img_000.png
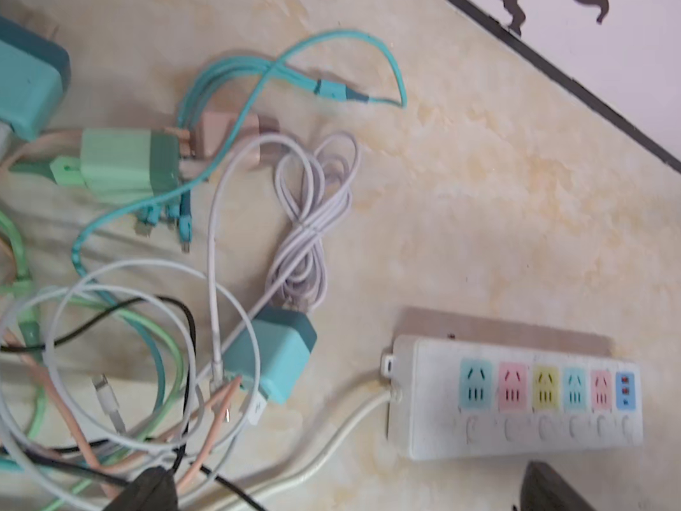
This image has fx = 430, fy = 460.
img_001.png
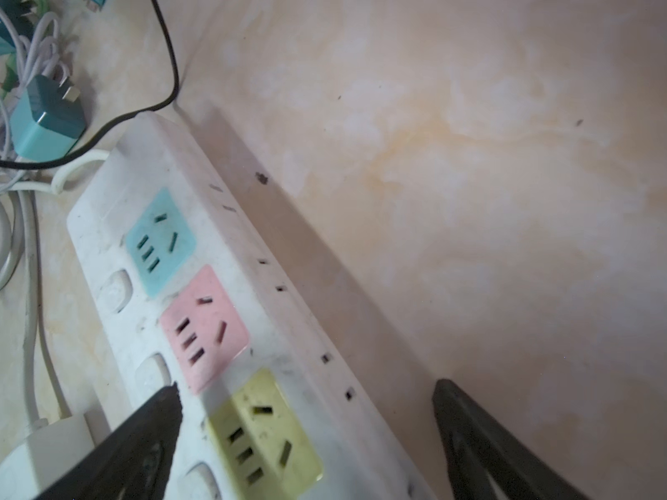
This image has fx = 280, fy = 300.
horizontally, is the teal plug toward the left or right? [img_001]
Left.
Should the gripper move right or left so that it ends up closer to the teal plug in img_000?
Left.
